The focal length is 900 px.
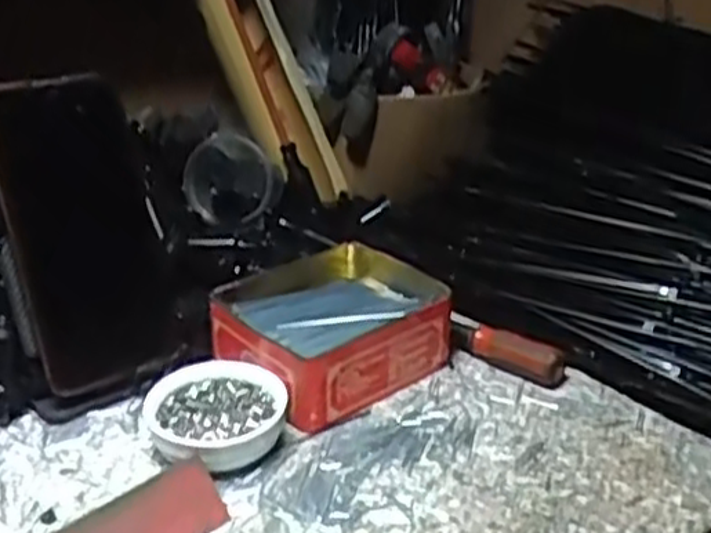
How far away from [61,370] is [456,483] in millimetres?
221

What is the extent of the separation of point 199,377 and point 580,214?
11.20 inches

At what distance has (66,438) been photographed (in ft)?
1.613

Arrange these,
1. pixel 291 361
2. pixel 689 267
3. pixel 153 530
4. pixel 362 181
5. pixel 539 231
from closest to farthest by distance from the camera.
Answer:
pixel 153 530
pixel 291 361
pixel 689 267
pixel 539 231
pixel 362 181

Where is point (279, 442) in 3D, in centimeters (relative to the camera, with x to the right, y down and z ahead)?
(-4.1, 9.6, 49.3)

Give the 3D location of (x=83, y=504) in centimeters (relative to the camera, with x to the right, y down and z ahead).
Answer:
(-13.3, 11.7, 44.7)

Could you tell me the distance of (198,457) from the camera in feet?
1.451

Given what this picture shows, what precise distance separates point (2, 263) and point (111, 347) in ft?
0.240

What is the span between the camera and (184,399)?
49.4 centimetres

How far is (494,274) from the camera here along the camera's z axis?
59.5 centimetres

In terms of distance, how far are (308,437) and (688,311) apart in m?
0.242

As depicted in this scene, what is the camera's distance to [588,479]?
462 mm

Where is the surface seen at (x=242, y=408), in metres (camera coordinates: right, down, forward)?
(-0.061, 0.076, 0.486)

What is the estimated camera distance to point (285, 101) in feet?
2.436

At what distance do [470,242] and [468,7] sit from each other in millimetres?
409

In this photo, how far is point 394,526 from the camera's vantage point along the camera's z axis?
429 mm

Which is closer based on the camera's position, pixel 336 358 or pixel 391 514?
pixel 391 514

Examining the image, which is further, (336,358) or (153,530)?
(336,358)

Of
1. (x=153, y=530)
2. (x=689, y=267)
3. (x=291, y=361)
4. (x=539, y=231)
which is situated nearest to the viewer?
(x=153, y=530)

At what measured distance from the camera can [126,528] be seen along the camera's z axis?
0.404 metres

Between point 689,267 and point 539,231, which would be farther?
point 539,231

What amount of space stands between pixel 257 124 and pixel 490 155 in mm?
192

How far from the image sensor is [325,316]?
0.553 metres
